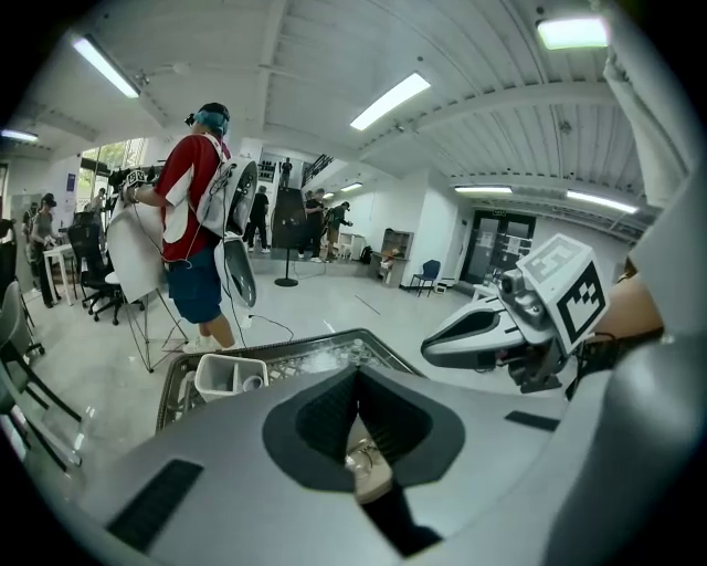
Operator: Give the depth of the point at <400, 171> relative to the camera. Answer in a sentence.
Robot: It's roughly 3.45 m from the lens.
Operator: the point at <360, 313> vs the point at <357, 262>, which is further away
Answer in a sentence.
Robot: That would be the point at <357, 262>.
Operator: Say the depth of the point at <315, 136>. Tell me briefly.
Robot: Roughly 2.54 m from the viewpoint.
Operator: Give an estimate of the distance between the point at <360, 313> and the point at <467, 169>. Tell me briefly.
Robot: Straight line: 3.47 m.
